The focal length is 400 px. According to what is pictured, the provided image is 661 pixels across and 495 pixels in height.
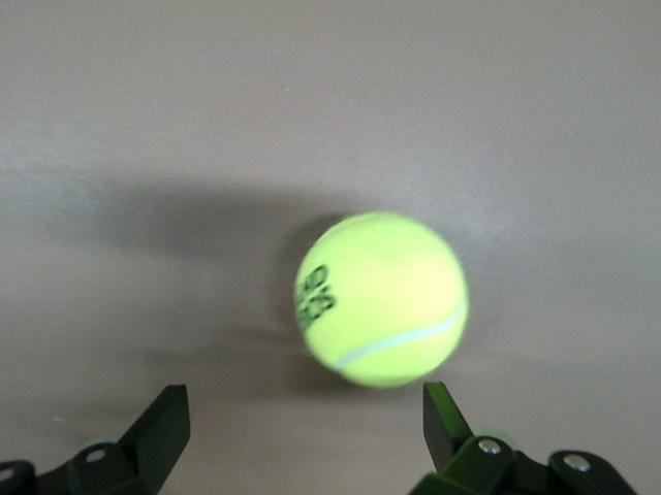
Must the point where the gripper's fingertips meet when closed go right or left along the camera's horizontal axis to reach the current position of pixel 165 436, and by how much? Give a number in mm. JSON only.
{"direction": "left", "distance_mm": 44}

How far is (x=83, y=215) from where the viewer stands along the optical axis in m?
0.191

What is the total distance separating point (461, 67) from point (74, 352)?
233 mm

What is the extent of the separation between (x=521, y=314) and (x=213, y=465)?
0.172m

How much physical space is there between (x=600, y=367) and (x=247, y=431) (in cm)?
18.0

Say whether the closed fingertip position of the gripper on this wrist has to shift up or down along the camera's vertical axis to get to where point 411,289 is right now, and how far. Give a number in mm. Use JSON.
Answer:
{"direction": "up", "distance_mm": 46}

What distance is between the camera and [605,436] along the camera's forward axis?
0.662 ft

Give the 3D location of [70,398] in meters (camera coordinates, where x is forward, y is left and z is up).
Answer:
(0.196, 0.130, -0.074)

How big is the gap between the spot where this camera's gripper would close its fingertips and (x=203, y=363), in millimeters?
62

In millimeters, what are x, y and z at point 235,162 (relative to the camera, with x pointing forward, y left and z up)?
(191, 46, 41)

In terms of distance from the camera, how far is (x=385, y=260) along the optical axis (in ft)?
0.453

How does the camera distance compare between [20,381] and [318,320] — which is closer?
[318,320]

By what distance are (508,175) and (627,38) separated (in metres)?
0.087

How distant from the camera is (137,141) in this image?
0.189 m

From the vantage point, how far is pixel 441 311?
139mm

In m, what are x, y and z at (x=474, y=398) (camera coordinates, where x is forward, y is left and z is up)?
(0.199, -0.071, -0.075)

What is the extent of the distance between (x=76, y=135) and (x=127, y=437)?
0.478 feet

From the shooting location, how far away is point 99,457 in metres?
0.104

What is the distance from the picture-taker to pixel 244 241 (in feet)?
0.633

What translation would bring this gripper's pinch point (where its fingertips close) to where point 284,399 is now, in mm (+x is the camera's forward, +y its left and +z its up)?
(34, 13, -15)

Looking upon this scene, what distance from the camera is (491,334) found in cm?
19.8

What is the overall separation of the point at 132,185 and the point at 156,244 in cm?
3.1

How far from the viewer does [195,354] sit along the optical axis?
0.196 meters

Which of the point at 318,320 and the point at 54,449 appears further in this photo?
the point at 54,449
